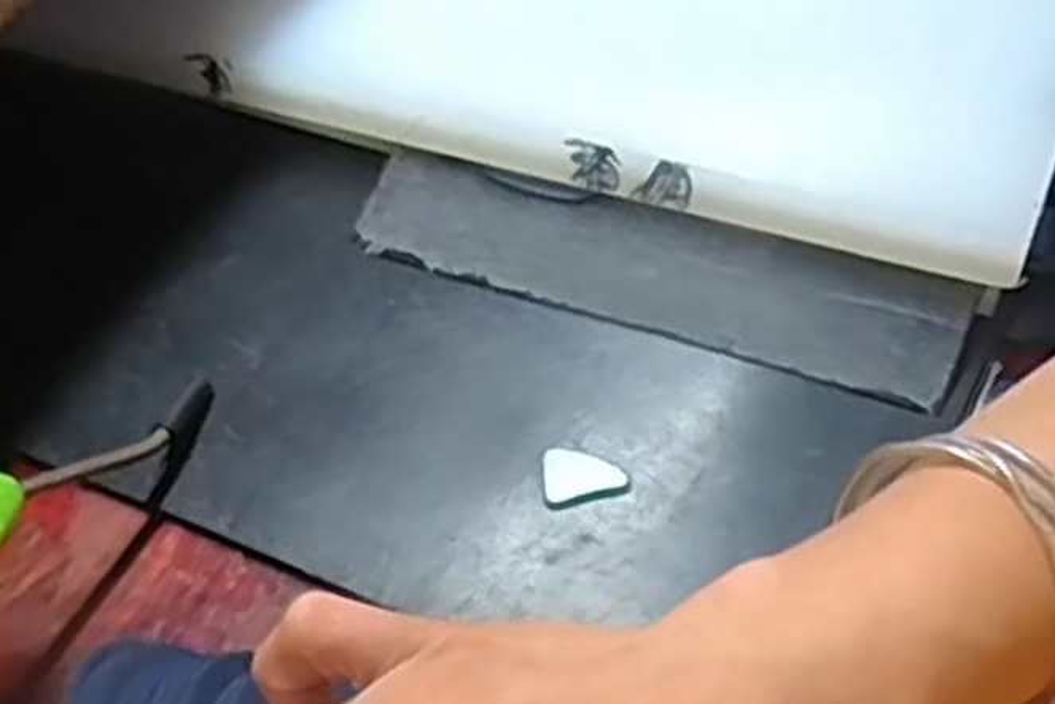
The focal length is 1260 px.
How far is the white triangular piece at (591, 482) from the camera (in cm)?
43.3
